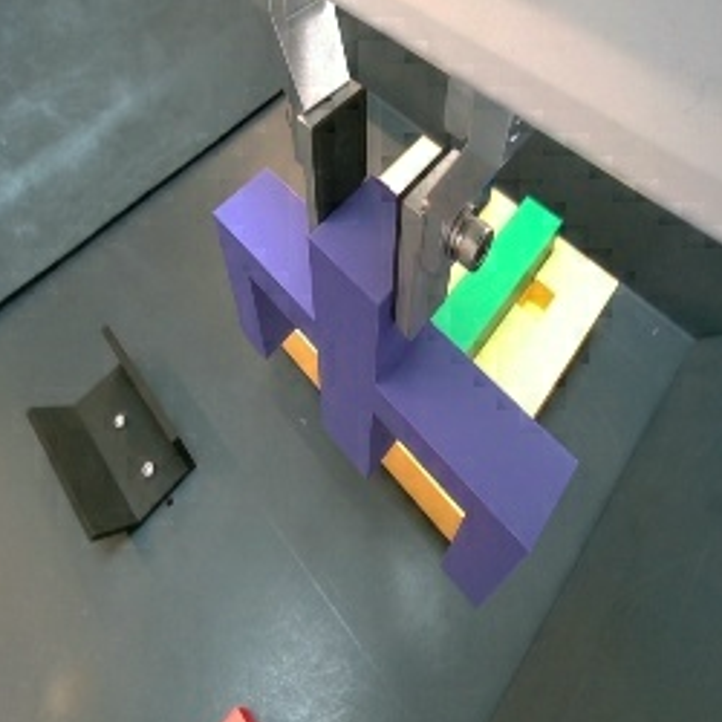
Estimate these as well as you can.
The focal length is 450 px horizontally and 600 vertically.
Which is nearest the camera out of pixel column 238, row 47 and the board @ column 573, row 322?
Answer:
the board @ column 573, row 322
For this image, determine the depth of the fixture @ column 111, row 443. A rough figure will do.
Answer:
about 402 mm
Does pixel column 561, row 665 or pixel column 466, row 579 sit farther from the camera?
Answer:
pixel column 561, row 665
